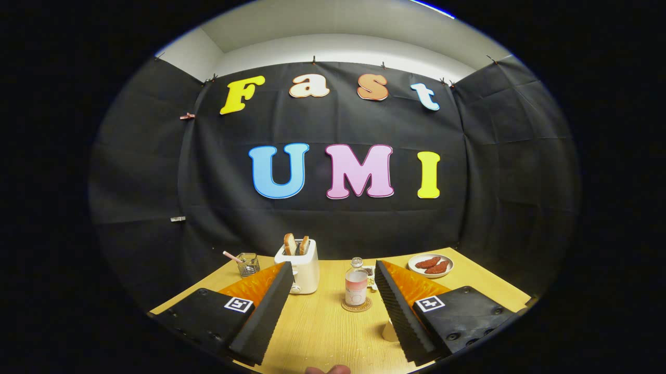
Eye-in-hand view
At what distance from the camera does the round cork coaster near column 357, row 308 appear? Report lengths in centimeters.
approximately 37.9 cm
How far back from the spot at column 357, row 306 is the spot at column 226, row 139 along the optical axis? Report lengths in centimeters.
approximately 33.9 cm
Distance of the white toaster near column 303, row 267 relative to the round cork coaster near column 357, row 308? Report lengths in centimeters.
approximately 21.1 cm
